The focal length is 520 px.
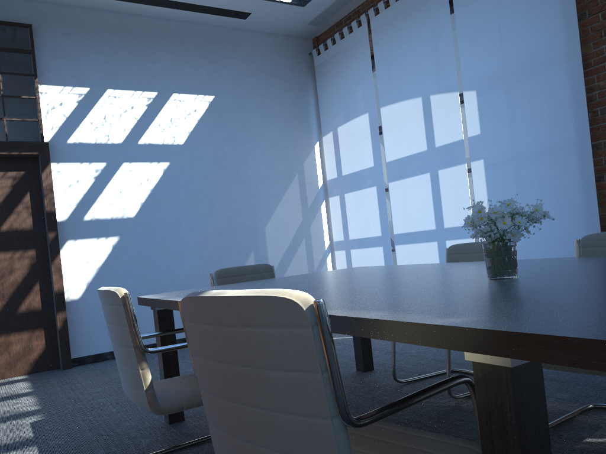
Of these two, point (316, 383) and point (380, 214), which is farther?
point (380, 214)

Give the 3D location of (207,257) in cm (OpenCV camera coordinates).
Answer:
(-119, 12, 654)

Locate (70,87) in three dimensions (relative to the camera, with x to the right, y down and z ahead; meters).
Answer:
(-2.59, -1.78, 5.83)

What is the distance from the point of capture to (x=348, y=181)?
699cm

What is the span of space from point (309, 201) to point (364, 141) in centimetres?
122

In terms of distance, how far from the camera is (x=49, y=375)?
533cm

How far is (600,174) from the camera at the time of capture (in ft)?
13.9

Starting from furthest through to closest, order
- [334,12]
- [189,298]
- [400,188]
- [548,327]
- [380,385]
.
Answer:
[334,12] → [400,188] → [380,385] → [189,298] → [548,327]

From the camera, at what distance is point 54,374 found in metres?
5.36

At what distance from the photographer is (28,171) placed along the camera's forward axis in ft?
18.4

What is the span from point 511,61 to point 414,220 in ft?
6.39

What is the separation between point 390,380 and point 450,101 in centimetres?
308

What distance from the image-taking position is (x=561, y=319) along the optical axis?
1.02 meters

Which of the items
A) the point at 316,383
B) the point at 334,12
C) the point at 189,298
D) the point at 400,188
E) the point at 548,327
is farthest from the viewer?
the point at 334,12

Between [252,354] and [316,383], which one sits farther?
[252,354]

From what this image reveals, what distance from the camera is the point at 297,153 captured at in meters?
7.31

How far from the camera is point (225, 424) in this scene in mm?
1310

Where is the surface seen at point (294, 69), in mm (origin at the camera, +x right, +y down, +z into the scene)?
(-120, -2506, 7357)

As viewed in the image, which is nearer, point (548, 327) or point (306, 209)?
point (548, 327)

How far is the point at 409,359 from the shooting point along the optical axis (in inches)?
171

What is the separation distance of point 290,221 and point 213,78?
2109 mm

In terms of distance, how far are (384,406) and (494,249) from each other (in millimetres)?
1016

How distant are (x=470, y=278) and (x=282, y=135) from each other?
541 cm
